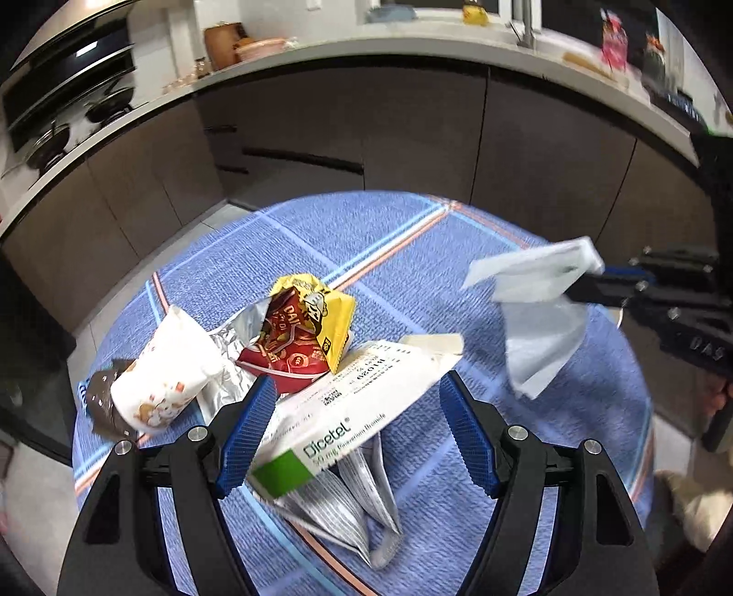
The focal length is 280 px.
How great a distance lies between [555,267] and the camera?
12.4 cm

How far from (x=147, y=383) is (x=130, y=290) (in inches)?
55.89

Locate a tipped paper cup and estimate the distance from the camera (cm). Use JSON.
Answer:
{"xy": [160, 372], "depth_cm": 13.5}

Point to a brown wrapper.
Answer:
(102,399)

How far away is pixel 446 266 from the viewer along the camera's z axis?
0.249 m

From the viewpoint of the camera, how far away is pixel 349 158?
780 mm

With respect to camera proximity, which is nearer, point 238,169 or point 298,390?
point 298,390

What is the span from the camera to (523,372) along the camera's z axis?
13.9 cm

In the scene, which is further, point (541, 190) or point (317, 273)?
point (541, 190)

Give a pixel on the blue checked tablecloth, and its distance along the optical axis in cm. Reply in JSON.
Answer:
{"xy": [412, 257], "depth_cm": 25.8}

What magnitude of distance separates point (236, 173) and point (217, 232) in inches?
45.92

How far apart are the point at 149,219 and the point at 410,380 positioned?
1.566 metres

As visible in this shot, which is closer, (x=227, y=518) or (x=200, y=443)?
(x=200, y=443)

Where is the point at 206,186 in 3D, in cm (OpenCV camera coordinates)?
(-86.3, -68.0, 130.9)

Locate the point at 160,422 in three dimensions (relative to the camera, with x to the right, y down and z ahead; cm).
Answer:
(-12.8, 7.4, 13.6)

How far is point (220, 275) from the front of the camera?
26.0cm

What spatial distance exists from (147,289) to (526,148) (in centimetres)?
70.8

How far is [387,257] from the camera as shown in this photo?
0.260m

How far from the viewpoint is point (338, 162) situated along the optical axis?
2.677 feet

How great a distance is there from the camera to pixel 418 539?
0.117 meters
